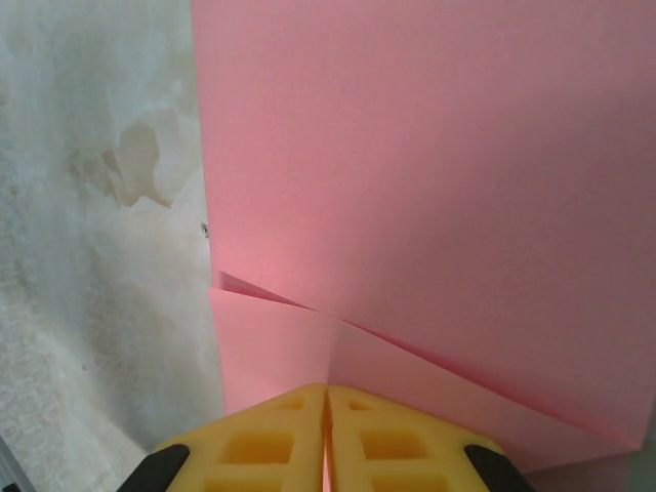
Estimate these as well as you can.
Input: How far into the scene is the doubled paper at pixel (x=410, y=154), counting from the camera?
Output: 2.7 inches.
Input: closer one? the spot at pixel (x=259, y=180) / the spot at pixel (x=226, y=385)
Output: The spot at pixel (x=259, y=180).
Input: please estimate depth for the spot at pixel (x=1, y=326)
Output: 12.5 inches.
